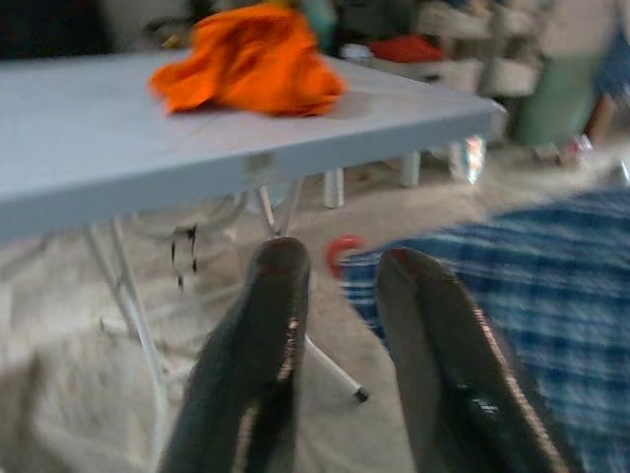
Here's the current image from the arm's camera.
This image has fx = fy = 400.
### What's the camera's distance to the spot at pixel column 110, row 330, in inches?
46.4 in

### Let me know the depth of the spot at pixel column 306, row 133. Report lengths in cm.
46.4 cm

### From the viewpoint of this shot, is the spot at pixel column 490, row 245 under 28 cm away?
yes

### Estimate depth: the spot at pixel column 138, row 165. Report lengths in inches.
15.3 in

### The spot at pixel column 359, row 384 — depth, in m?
0.999 m

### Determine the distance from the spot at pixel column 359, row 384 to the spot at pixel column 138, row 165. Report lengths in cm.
80.1 cm

